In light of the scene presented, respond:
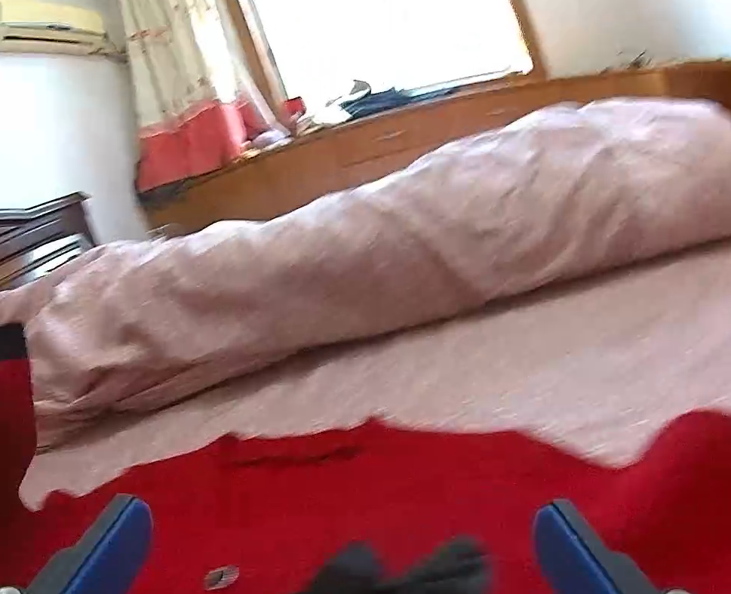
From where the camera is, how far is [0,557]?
0.285 meters

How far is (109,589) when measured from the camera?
7.3 centimetres

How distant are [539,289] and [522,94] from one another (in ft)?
5.819

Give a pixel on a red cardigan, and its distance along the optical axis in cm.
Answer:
(436,479), 29.6 cm

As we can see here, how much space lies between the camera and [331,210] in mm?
552

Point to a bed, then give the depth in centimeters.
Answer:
(700, 336), 34.8 centimeters

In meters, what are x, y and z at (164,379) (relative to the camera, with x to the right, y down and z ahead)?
(-0.255, 0.099, 0.543)

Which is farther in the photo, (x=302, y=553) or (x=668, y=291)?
(x=668, y=291)

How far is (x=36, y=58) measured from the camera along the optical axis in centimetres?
172.3

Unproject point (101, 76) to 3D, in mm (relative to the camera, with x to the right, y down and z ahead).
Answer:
(-1520, -1387, 2217)

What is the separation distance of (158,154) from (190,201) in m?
0.357

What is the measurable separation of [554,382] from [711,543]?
211 millimetres

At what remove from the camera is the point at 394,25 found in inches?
93.33

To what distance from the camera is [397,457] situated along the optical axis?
33.4 cm

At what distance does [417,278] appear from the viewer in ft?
1.662

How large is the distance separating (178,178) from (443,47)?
1663 mm

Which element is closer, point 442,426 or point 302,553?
point 302,553

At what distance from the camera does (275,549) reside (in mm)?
280

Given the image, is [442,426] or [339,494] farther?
[442,426]
